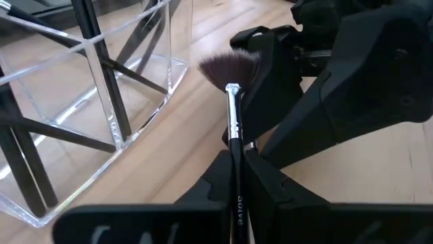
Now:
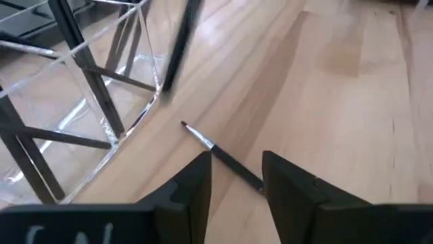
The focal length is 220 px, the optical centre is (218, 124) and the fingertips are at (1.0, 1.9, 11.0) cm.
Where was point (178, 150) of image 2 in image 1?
[188, 162]
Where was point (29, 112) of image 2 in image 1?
[24, 100]
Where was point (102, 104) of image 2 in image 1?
[112, 99]
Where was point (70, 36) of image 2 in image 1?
[86, 23]
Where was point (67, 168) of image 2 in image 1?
[62, 171]
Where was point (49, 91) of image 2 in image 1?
[50, 80]
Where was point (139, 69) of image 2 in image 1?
[149, 69]
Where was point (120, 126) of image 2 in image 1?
[127, 128]
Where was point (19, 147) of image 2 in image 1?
[12, 140]
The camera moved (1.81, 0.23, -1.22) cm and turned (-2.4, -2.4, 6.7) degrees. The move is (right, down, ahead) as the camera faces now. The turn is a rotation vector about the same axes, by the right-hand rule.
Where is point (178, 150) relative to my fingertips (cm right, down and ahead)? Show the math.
Same point in image 1: (188, 162)
Lens distortion: small
Corrected for the turn = (188, 162) rotated by (2.4, 2.4, -6.7) degrees = (202, 155)
Disparity in x = 202 − 178 = 24 px
Pixels from centre = 202 − 218 = -16 px
Depth = (focal length × move right − pixels from centre × move ahead) ÷ disparity = (220 × 1.81 − (-16) × (-1.22)) ÷ 24 = (398.2 − 19.52) ÷ 24 = 378.68 ÷ 24 = 15.8 cm
Right of the camera = (x − centre x) × depth ÷ focal length = (178 − 218) × 15.8 ÷ 220 = -2.9 cm
Down from the camera = (y − centre y) × depth ÷ focal length = (150 − 124) × 15.8 ÷ 220 = 1.9 cm
Offset = (right, down, depth) − fingertips = (-2.9, 1.9, 15.8) − (1.0, 1.9, 11.0) = (-3.9, 0.0, 4.8) cm
Between the fingers? no
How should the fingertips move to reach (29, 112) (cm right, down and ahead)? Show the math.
Same point in image 1: (24, 100)
Lens distortion: small
Corrected for the turn = (24, 100) rotated by (2.4, 2.4, -6.7) degrees = (37, 113)
Disparity in x = 37 − 29 = 8 px, too small to triangulate
Depth ≈ 19.2 cm
Right of the camera ≈ -16.7 cm
Down from the camera ≈ -1.1 cm
Offset = (right, down, depth) − fingertips = (-16.7, -1.1, 19.2) − (1.0, 1.9, 11.0) = (-17.7, -3.0, 8.2) cm
Between the fingers? no
